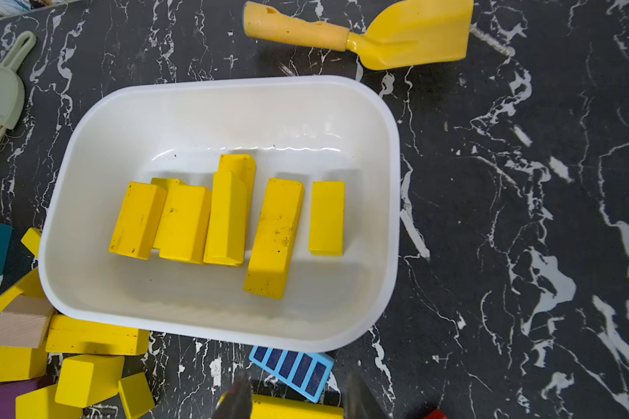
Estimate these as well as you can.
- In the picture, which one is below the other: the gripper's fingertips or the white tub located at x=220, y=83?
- The gripper's fingertips
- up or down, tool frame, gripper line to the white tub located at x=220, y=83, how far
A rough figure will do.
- Up by 96 mm
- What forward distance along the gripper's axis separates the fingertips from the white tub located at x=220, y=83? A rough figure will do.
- ~152 mm
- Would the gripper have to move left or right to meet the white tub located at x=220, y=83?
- Left
